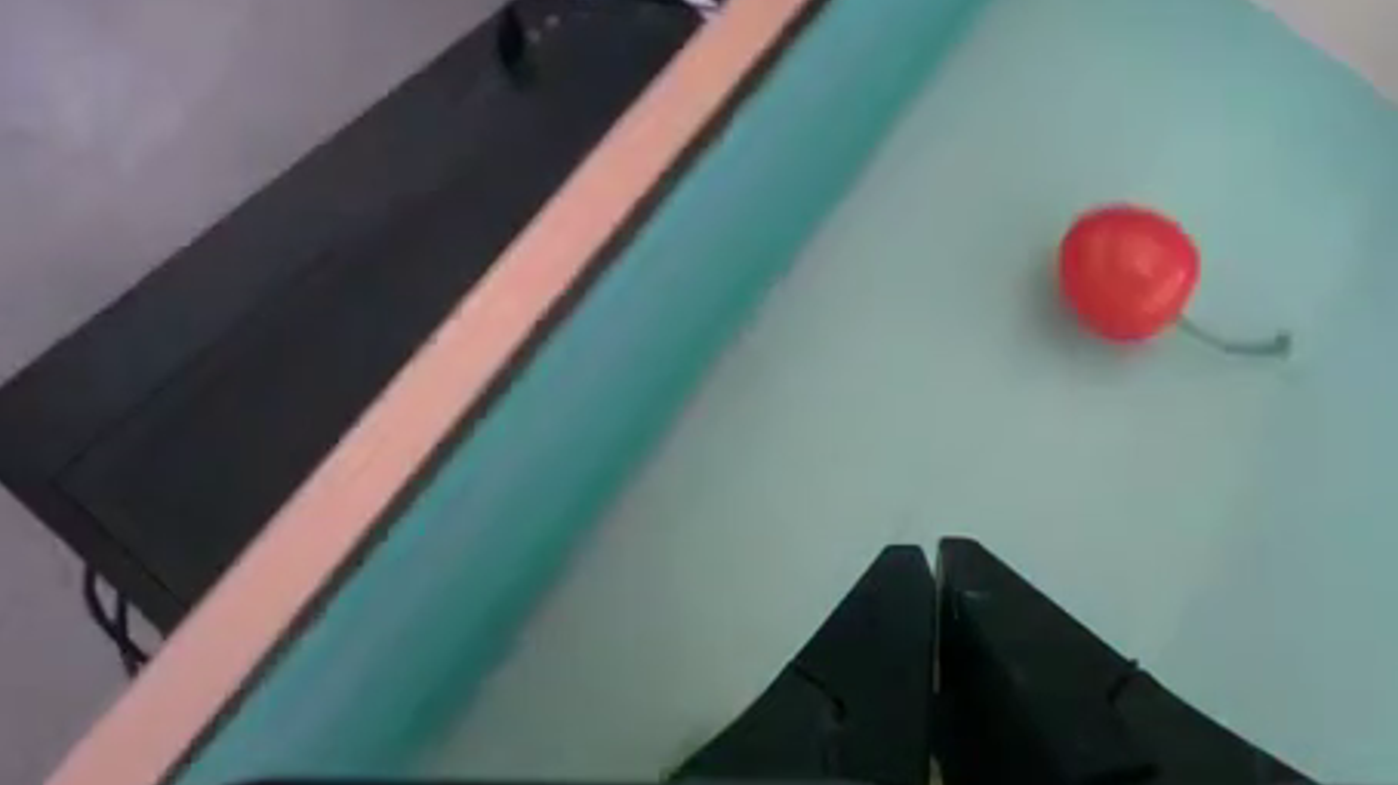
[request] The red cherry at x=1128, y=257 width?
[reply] 2.4 cm
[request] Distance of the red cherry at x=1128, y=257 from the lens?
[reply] 17.7 cm
